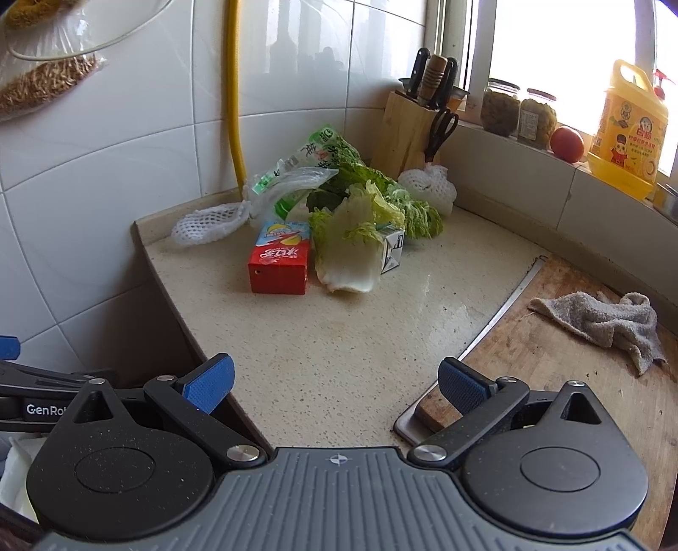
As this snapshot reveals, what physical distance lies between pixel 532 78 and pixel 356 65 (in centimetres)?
37.8

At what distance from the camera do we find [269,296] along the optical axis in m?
0.350

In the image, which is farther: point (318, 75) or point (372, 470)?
point (318, 75)

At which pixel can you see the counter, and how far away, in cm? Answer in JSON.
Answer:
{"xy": [339, 340], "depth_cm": 30.7}

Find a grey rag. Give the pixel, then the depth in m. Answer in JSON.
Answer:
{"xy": [605, 322], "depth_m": 0.272}

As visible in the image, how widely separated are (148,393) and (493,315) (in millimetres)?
353

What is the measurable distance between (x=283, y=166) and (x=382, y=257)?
216 millimetres

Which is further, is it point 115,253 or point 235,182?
point 235,182

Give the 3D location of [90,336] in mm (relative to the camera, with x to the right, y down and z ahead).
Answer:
(-432, 77, 417)

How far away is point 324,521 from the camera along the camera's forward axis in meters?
0.041

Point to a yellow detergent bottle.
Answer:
(627, 132)

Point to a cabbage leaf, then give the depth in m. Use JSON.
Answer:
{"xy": [352, 251], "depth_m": 0.368}

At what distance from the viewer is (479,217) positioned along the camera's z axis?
570 millimetres

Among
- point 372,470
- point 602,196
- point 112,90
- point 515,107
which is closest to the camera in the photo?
point 372,470

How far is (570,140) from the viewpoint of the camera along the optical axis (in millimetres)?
410

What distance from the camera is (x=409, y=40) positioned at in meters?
0.570

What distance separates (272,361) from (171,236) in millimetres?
264

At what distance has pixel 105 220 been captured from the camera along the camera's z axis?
37.1cm

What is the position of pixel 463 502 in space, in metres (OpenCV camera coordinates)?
(0.021, 0.036, 0.043)

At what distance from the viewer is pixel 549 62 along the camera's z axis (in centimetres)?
42.5

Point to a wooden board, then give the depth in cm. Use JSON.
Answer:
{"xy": [550, 360], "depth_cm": 25.9}

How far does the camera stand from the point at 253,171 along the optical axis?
515 millimetres

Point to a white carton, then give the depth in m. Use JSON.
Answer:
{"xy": [392, 253], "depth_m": 0.390}
